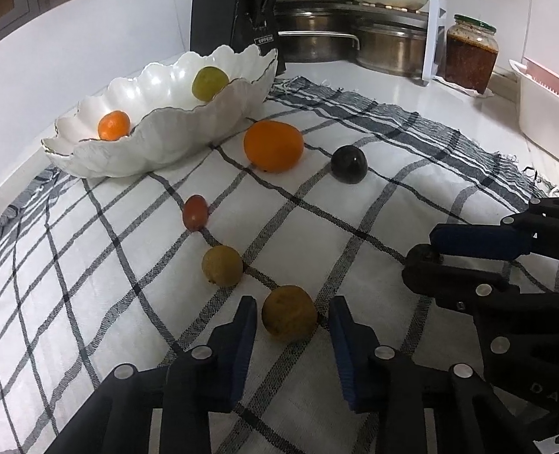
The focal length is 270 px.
### What distance separates the checked cloth at (x=122, y=288) from the black knife block at (x=233, y=23)? Reply in plain English.
The checked cloth at (x=122, y=288) and the black knife block at (x=233, y=23) sit about 36.0 cm from each other.

### Is it the black knife block at (x=233, y=23) or the smaller yellow fruit at (x=222, y=265) that's closer to the camera? Reply in plain English.
Between the black knife block at (x=233, y=23) and the smaller yellow fruit at (x=222, y=265), the one more in the foreground is the smaller yellow fruit.

### Looking at this photo, what's the depth of the checked cloth at (x=122, y=288)? Reply in plain English.
The range from the camera to the checked cloth at (x=122, y=288) is 14.9 cm.

### Find the distance between the red tomato at (x=195, y=211) and the white scalloped bowl at (x=174, y=131). Reply in plain English.
The Euclidean distance from the red tomato at (x=195, y=211) to the white scalloped bowl at (x=174, y=131) measures 6.4 cm.

### Depth check: which is nearer the camera, the white scalloped bowl at (x=174, y=131) or the spot at (x=360, y=321)? Reply in plain English.
In the comparison between the white scalloped bowl at (x=174, y=131) and the spot at (x=360, y=321), the closer to the camera is the spot at (x=360, y=321).

